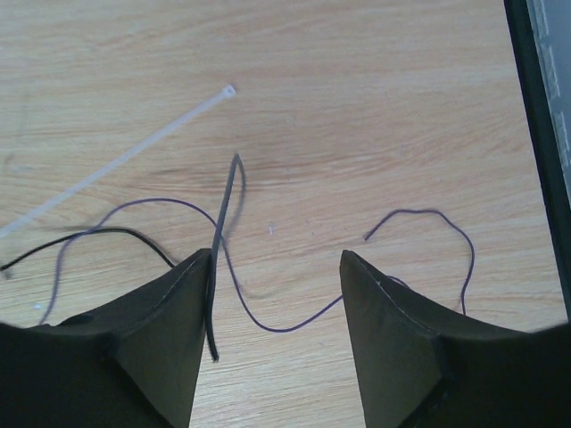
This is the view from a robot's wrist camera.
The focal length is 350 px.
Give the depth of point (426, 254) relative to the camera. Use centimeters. 27.9
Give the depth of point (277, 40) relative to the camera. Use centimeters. 27.3
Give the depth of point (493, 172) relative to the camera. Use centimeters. 28.9
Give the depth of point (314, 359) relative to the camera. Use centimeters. 26.5
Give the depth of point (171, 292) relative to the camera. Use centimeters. 9.6
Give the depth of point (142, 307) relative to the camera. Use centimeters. 8.3
